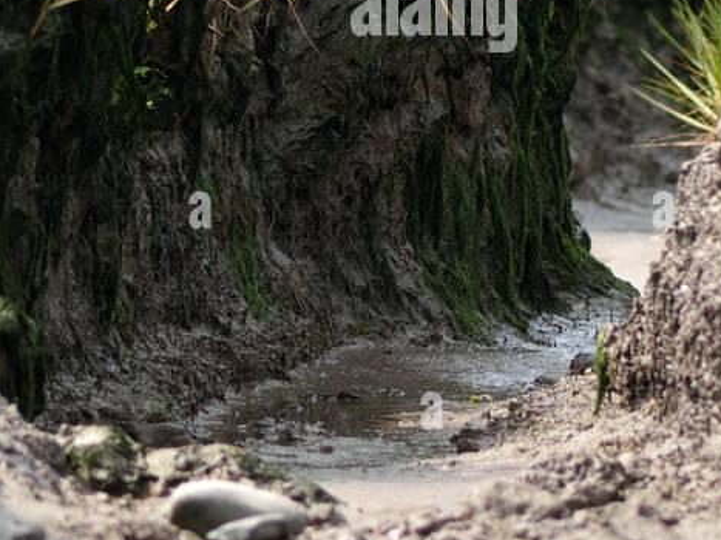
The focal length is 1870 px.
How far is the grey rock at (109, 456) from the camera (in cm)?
442.2
